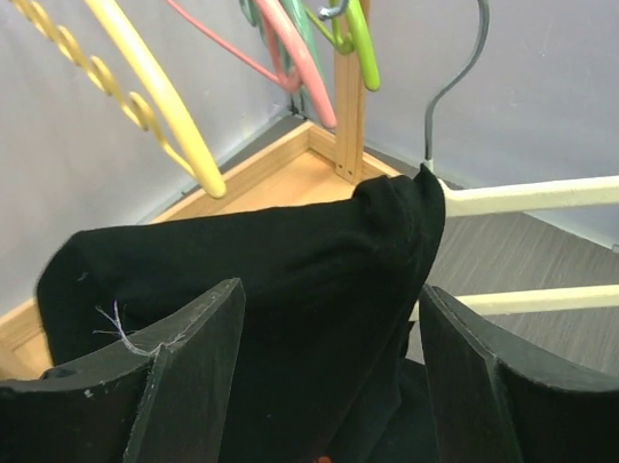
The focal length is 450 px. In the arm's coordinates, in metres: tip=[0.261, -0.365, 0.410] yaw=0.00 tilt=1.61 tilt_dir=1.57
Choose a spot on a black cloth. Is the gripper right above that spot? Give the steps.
Black cloth: at (332, 273)
Going straight down, the gripper lands at: (339, 398)
Error right in the picture ≈ 0.000 m
Error up in the picture ≈ 0.017 m
Picture right, in the arm's axes = (cos(yaw), sin(yaw)) = (cos(0.00), sin(0.00)) = (1.000, 0.000)
Picture up, in the arm's axes = (-sin(yaw), cos(yaw)) = (0.000, 1.000)
Move = error right × picture right + error up × picture up = 0.000 × (1.000, 0.000) + 0.017 × (0.000, 1.000) = (0.000, 0.017) m
Target = tip + move = (0.261, -0.365) + (0.000, 0.017) = (0.261, -0.348) m
Distance to move = √(0.000² + 0.017²) = 0.017 m
Lined up (within 0.02 m)? 0.017 < 0.02, so yes
